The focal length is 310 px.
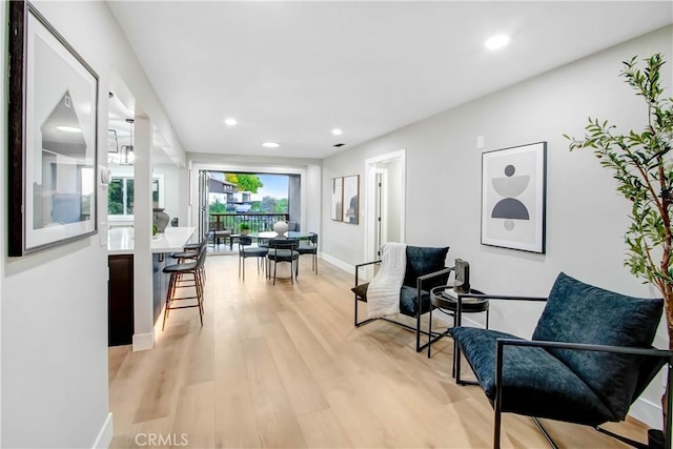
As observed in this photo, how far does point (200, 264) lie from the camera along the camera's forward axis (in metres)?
3.38

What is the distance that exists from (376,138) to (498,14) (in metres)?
3.32

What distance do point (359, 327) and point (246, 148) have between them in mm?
4431

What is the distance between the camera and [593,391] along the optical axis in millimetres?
1526

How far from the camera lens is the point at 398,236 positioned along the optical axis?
5980 mm

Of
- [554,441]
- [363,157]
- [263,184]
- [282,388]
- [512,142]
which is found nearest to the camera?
[554,441]

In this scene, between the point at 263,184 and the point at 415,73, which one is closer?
the point at 415,73

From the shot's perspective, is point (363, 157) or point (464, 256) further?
point (363, 157)

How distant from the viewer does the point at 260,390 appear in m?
2.19

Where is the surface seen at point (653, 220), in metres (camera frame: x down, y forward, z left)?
(-0.02, 1.58, -1.61)

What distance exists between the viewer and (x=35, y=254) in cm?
106

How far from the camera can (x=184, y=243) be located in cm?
327

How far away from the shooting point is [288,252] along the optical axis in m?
5.30

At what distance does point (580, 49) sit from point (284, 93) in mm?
2394

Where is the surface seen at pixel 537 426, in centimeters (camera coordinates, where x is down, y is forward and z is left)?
(120, 185, -120)

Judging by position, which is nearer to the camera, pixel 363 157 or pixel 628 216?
pixel 628 216

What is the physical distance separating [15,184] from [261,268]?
5.45m

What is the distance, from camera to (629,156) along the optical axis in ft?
5.28

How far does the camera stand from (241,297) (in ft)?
14.4

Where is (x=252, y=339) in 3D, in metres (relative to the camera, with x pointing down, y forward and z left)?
(1.12, 3.04, 0.82)

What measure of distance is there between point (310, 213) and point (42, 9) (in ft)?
22.8

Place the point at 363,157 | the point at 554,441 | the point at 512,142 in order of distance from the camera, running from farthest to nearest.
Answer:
the point at 363,157, the point at 512,142, the point at 554,441

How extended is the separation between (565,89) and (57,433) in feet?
11.7
